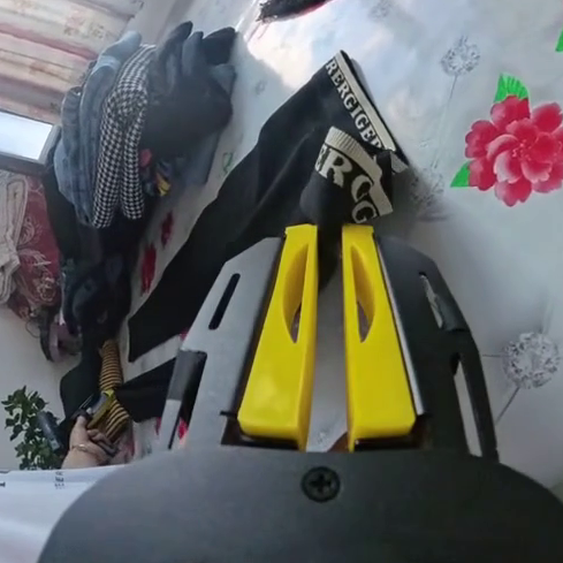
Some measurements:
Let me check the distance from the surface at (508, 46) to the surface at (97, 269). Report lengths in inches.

46.1

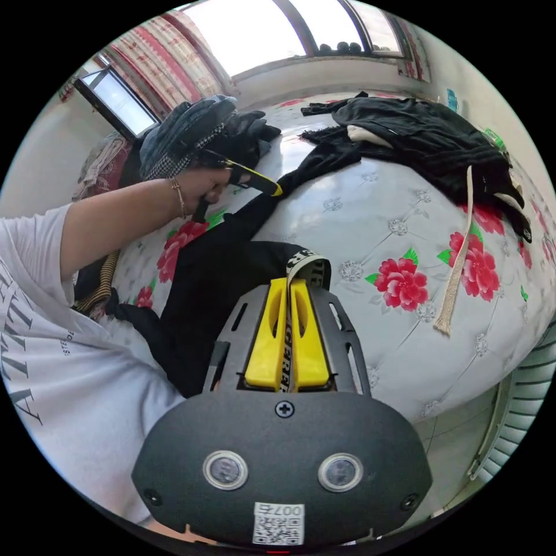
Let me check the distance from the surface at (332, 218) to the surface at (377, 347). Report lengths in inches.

9.2

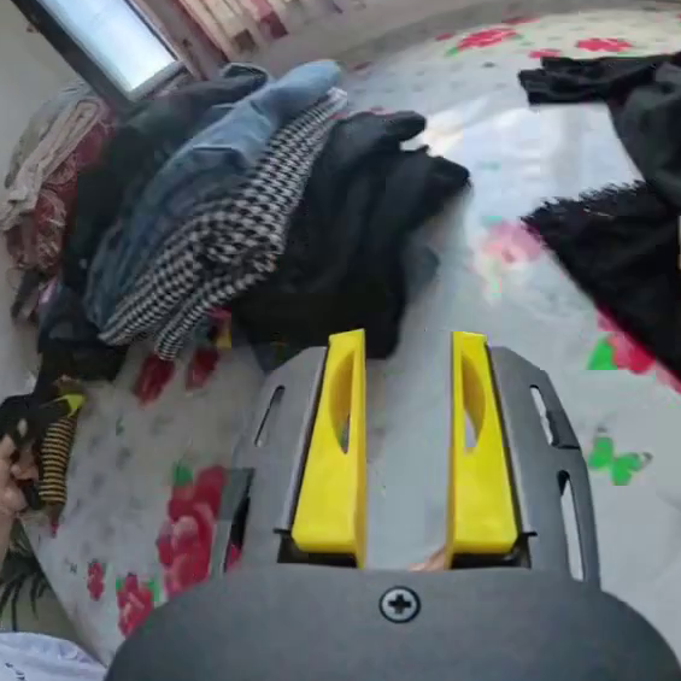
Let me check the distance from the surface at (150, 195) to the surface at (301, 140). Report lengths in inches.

5.0

